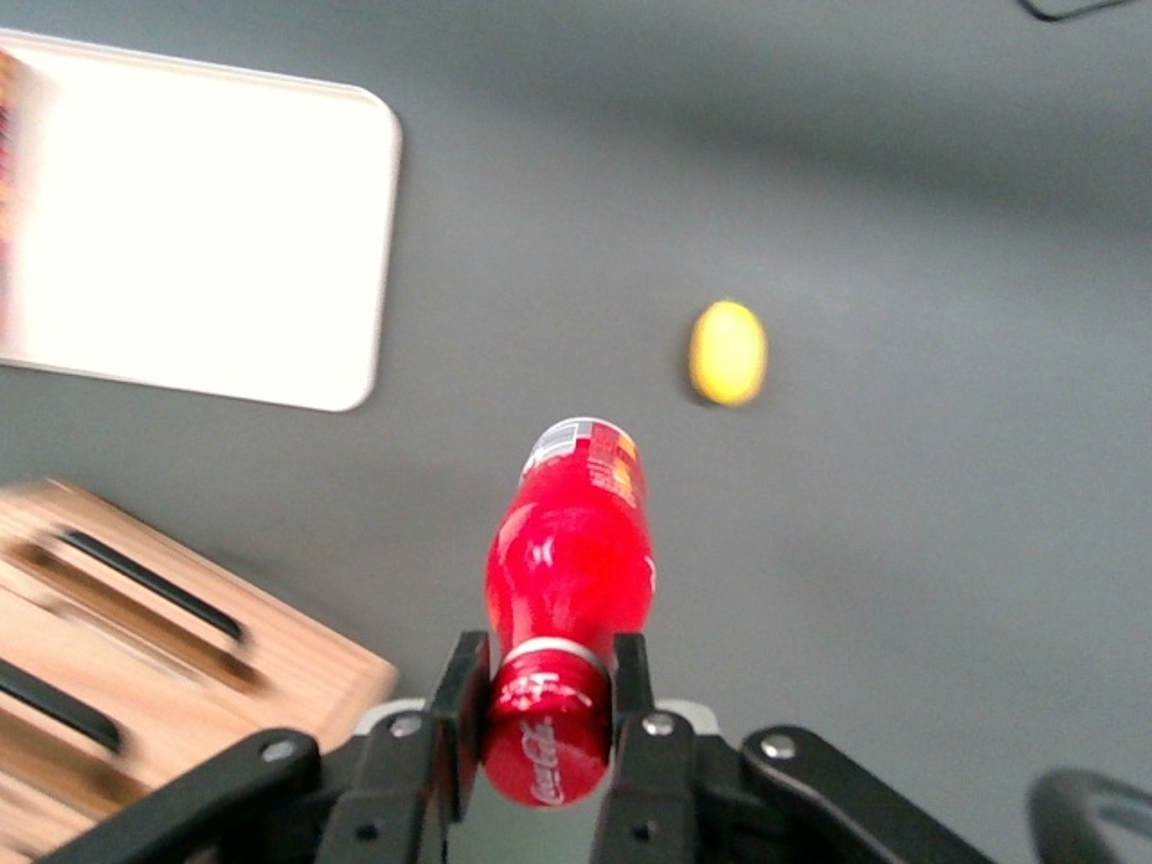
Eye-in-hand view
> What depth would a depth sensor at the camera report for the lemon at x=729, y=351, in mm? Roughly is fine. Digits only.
565
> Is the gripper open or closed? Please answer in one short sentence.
The gripper is closed around the neck of a bottle.
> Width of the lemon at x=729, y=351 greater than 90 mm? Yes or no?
no
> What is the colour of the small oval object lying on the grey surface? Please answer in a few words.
Bright yellow.
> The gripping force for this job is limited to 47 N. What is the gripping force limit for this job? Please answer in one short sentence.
The gripping force limit is 47 N.
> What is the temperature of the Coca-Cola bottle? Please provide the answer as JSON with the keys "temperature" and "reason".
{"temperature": null, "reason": "The temperature of the bottle cannot be determined from a photo."}
